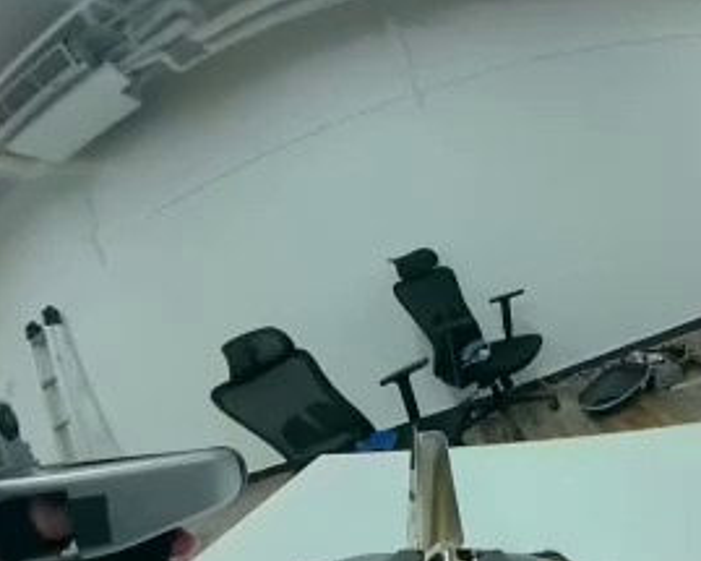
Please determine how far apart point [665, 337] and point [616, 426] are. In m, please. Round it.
1.09
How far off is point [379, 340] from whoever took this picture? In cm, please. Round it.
250
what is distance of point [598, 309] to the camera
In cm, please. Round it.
220
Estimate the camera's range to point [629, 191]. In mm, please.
2133
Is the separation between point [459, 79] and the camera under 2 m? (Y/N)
N
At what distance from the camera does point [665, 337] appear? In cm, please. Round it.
208
